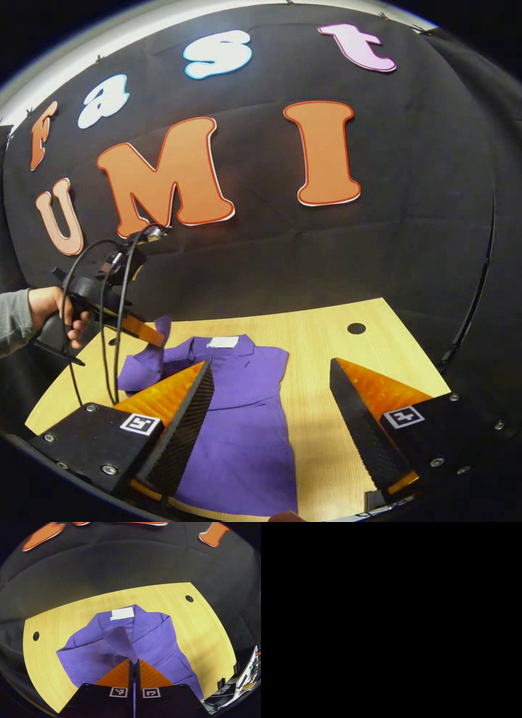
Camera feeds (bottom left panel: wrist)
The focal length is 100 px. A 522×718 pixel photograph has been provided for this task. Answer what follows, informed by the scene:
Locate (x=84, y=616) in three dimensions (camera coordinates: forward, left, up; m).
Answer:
(0.412, 0.207, 0.020)

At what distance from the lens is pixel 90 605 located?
43.7 centimetres

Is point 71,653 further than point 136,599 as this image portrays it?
No

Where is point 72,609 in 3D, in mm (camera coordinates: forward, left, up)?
(425, 285, 60)

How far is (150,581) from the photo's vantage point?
1.521ft

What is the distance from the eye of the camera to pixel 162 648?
33.5cm

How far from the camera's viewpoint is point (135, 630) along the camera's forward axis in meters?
0.351

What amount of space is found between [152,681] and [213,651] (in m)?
0.526

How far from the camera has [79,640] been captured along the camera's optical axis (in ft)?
1.146

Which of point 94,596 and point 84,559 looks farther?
point 94,596

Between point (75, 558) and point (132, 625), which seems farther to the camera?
point (132, 625)

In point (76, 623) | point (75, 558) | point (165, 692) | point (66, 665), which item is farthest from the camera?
point (76, 623)

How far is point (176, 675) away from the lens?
292 mm

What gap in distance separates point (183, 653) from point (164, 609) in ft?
0.780

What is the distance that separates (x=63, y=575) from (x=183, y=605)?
56.6 centimetres

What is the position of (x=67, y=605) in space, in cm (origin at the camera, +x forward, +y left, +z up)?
(43.6, 32.6, 8.5)

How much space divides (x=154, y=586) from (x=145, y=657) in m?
0.411

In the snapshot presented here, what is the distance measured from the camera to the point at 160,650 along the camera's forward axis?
32.8 centimetres

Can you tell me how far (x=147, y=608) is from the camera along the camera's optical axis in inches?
17.36

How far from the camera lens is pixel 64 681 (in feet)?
0.866

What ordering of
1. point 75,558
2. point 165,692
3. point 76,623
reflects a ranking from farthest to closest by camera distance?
1. point 76,623
2. point 75,558
3. point 165,692

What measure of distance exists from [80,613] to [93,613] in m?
0.068

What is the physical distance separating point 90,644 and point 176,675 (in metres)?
0.353
